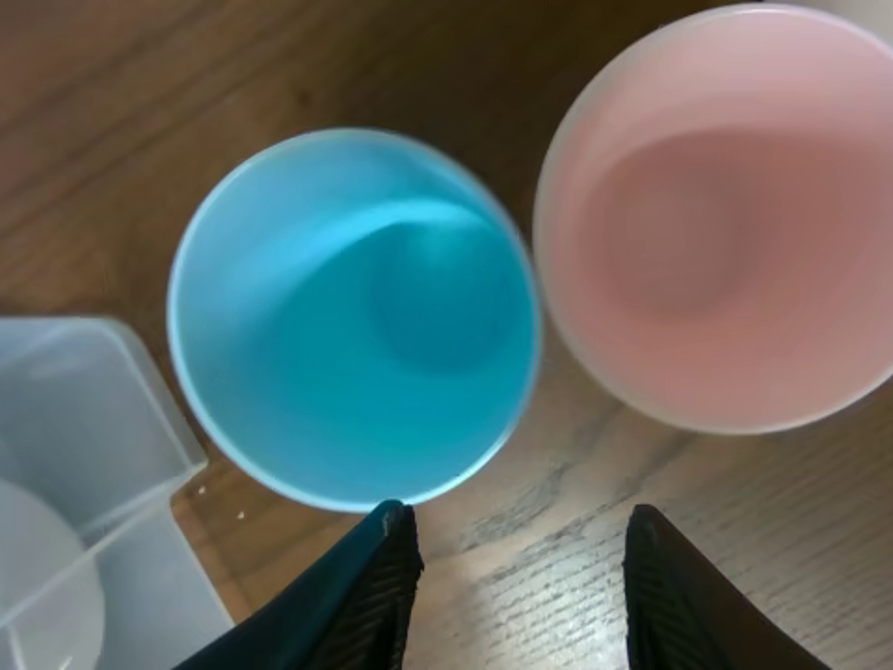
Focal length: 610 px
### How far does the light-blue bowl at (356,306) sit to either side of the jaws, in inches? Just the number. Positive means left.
+2.0

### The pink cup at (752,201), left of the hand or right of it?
right

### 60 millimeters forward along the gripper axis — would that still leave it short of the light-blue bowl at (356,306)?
Yes.

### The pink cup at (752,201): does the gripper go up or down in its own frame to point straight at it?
up

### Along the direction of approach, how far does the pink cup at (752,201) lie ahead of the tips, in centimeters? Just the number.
11.3

